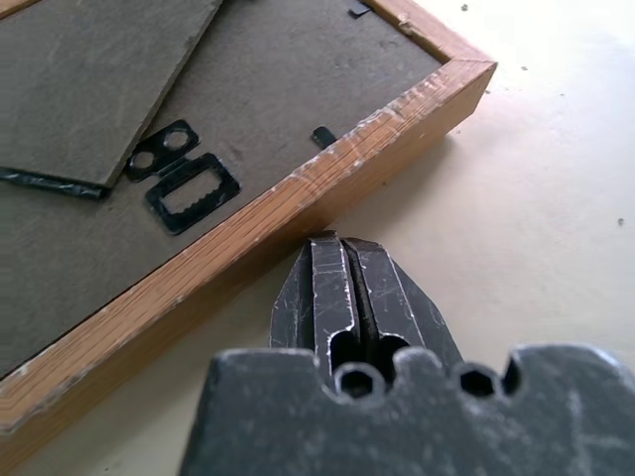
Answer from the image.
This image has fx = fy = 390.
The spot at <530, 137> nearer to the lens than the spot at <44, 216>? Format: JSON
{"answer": false}
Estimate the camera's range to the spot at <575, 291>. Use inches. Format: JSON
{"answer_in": 4.1}
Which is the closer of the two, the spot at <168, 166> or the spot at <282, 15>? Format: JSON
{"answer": "spot at <168, 166>"}
